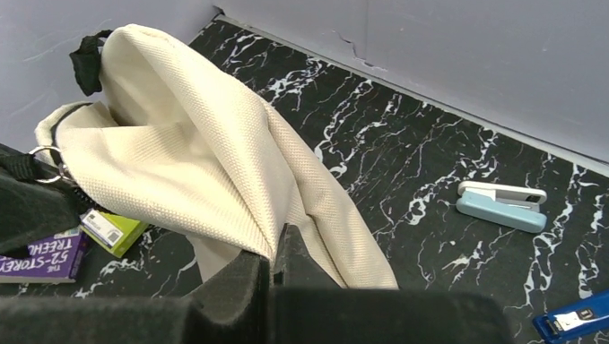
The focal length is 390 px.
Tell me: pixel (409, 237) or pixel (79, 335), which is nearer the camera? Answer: pixel (79, 335)
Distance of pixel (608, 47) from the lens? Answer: 17.5 inches
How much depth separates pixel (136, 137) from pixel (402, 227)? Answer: 15.0 inches
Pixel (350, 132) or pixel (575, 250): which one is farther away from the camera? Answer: pixel (350, 132)
